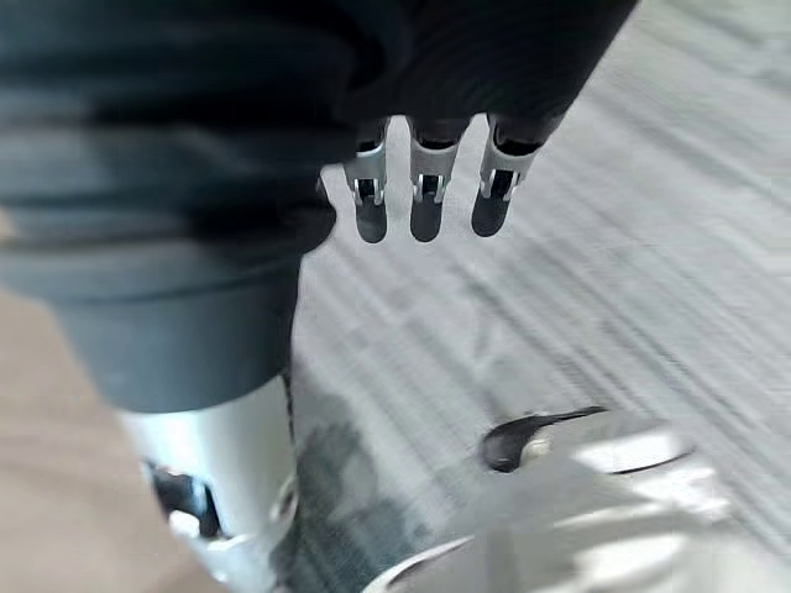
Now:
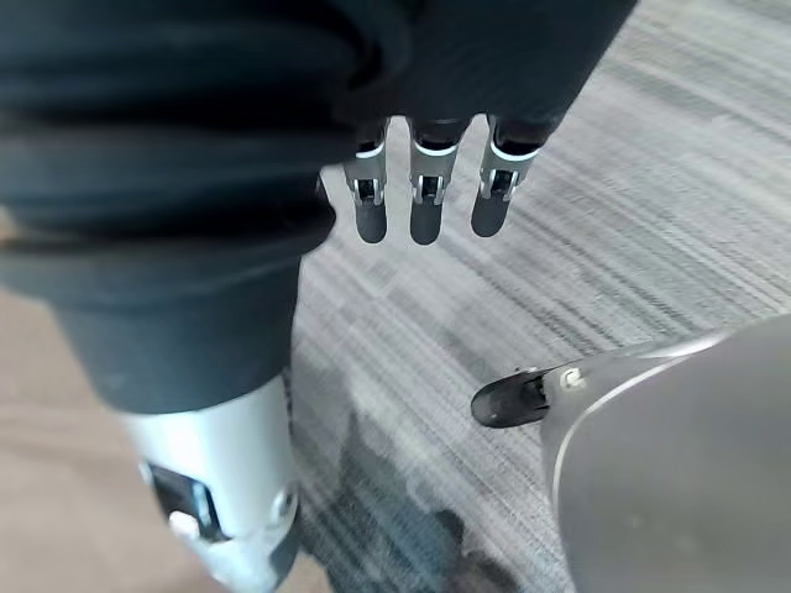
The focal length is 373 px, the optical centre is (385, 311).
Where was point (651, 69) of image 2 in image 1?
[673, 135]
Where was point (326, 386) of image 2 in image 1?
[329, 411]
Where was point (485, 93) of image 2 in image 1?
on the gripper
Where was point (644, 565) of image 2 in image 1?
out of view
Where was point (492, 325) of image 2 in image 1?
[507, 365]
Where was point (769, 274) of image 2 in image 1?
[780, 343]
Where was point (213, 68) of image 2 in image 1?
on the gripper
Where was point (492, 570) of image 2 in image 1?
out of view
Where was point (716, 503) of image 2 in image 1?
out of view
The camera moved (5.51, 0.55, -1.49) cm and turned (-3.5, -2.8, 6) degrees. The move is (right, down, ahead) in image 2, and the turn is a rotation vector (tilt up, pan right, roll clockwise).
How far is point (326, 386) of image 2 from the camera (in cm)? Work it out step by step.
In image 1: (329, 411)
Lens distortion: small
Without the rotation = (329, 411) rotated by (3.5, 2.8, -6) degrees = (358, 391)
Shift in x = 358 - 326 = 32 px
Pixels from centre = 358 - 385 = -27 px
Depth = (focal length * move right - pixels from centre * move ahead) / shift = (373 * 5.51 - (-27) * (-1.49)) / 32 = (2055.23 - 40.23) / 32 = 2015 / 32 = 63.0 cm
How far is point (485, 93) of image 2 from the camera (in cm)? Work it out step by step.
In image 1: it moves with the camera, so can't triangulate
Depth: about 6.8 cm
